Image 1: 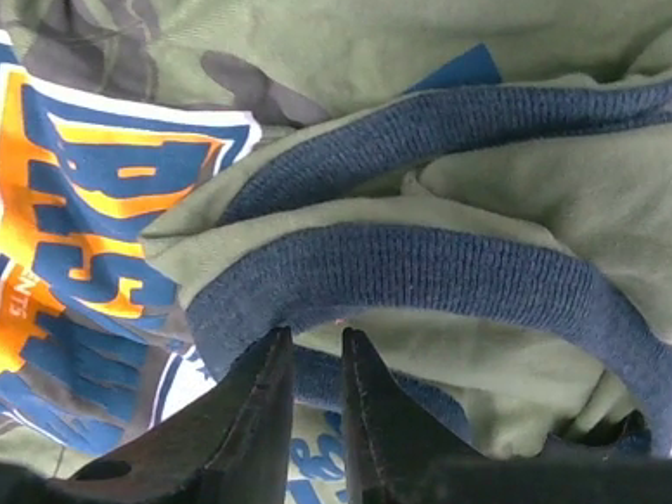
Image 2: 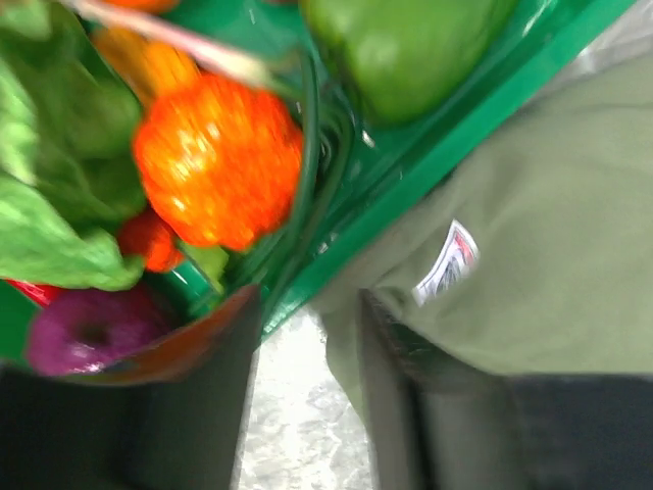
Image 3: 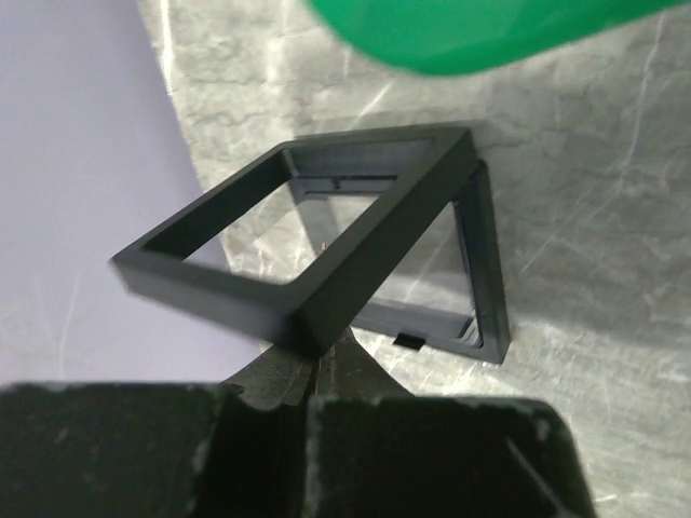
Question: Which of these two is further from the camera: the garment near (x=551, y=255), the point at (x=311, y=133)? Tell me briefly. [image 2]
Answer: The garment near (x=551, y=255) lies farther out.

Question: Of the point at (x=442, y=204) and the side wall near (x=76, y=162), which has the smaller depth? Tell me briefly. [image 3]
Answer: The point at (x=442, y=204) is closest.

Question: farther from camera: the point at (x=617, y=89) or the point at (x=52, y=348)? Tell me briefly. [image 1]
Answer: The point at (x=52, y=348) is further.

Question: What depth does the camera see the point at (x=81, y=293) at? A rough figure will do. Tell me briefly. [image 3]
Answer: 219 millimetres from the camera.

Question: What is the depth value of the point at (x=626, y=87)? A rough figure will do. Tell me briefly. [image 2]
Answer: Estimated at 208 millimetres.

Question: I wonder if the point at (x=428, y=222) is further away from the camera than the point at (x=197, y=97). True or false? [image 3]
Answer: false

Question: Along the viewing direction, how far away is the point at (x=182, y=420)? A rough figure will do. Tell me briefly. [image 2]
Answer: Around 65 millimetres.

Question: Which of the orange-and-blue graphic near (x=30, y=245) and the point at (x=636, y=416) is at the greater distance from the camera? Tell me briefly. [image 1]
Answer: The point at (x=636, y=416) lies farther out.

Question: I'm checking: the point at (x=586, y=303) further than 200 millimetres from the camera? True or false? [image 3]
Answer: false

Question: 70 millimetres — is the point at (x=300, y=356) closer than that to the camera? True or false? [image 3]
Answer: false

